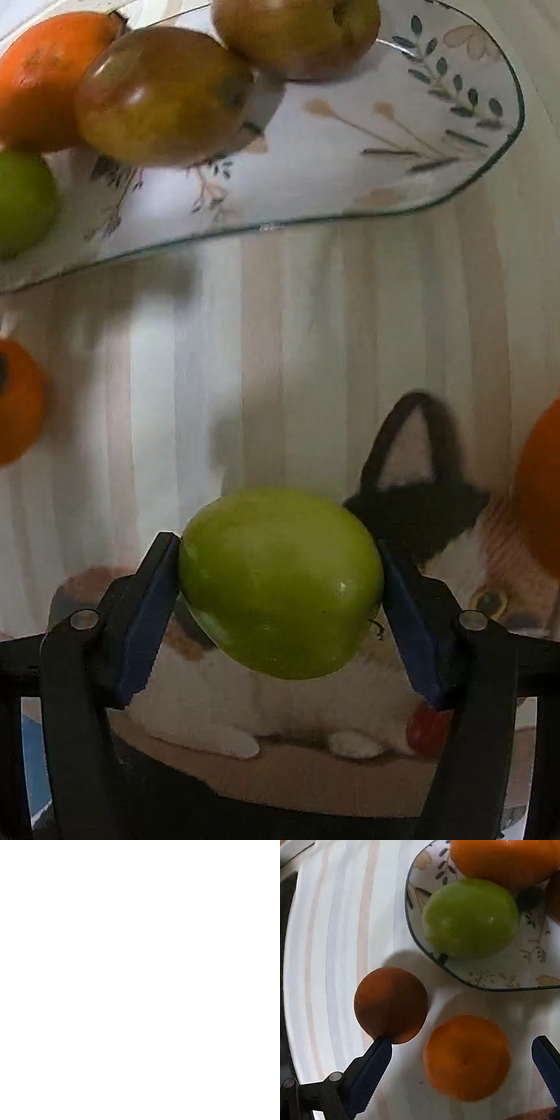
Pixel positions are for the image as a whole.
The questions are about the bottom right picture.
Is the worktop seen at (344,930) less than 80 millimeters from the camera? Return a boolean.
False
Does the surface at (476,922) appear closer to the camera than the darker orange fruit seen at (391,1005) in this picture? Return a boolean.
True
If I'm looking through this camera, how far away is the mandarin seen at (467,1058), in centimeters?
11.1 centimeters
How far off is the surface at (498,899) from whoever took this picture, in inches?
3.7 inches
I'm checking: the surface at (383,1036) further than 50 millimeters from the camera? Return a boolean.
True
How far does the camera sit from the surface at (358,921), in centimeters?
18.5 centimeters
